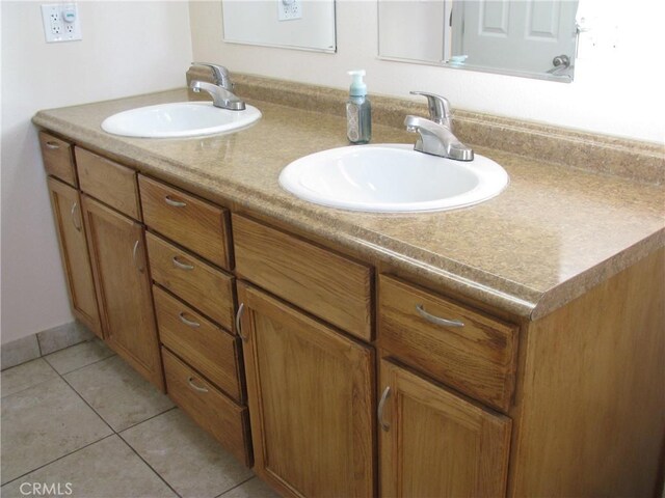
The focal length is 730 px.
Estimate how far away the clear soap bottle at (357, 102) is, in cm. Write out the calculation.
Endpoints: (359, 69), (358, 144)
Actual size ≈ 16.6 cm
Apparent size = √((359 - 358)² + (144 - 69)²) = 75 px
Distance = focal length × actual size / apparent size = 730 × 16.6 / 75 = 161.6 cm
